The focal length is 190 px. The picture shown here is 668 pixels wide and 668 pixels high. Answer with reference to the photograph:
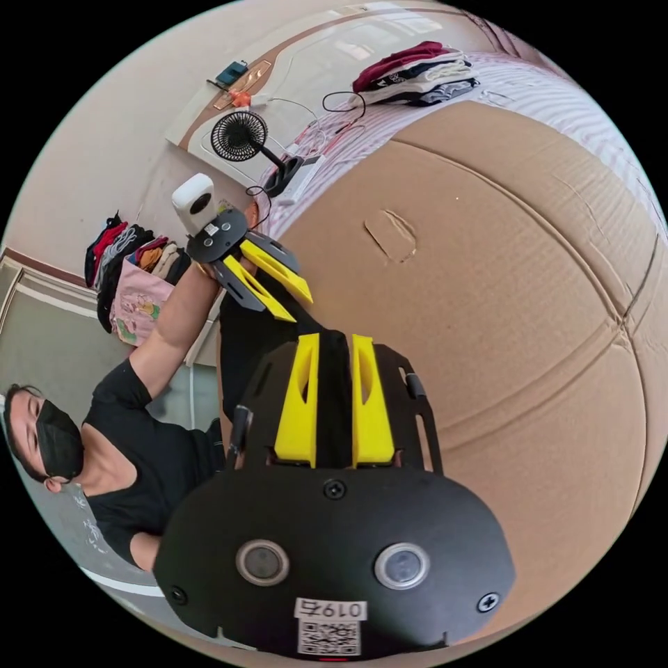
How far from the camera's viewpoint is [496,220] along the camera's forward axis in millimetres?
174

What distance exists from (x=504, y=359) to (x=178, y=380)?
209.0 centimetres

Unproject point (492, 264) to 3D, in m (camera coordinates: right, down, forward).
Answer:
(0.183, -0.084, 0.175)

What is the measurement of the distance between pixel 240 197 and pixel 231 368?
4.035ft

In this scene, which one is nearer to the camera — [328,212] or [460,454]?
[460,454]

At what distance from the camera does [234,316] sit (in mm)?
514

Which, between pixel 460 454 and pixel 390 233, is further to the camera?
pixel 390 233

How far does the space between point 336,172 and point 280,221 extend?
0.778 feet

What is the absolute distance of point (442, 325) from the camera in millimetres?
205

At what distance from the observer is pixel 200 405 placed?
1.470 m

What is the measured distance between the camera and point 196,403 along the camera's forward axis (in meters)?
1.443

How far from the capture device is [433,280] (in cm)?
22.2

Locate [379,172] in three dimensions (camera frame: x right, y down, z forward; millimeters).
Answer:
(94, -356, 330)

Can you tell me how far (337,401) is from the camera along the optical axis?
0.819ft

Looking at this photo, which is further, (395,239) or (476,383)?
(395,239)

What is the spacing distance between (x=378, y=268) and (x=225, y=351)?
47.9 cm

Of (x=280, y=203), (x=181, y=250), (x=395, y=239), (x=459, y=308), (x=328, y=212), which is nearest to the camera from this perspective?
(x=459, y=308)

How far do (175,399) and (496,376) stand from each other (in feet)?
6.696

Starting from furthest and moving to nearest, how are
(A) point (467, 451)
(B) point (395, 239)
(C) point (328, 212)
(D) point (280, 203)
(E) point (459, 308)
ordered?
(D) point (280, 203) → (C) point (328, 212) → (B) point (395, 239) → (E) point (459, 308) → (A) point (467, 451)

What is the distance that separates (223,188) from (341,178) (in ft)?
3.545

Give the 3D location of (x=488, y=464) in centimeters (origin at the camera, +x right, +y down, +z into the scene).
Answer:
(15.4, 13.0, 13.5)

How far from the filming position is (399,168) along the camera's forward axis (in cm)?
29.7

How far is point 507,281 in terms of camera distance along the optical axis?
0.162m
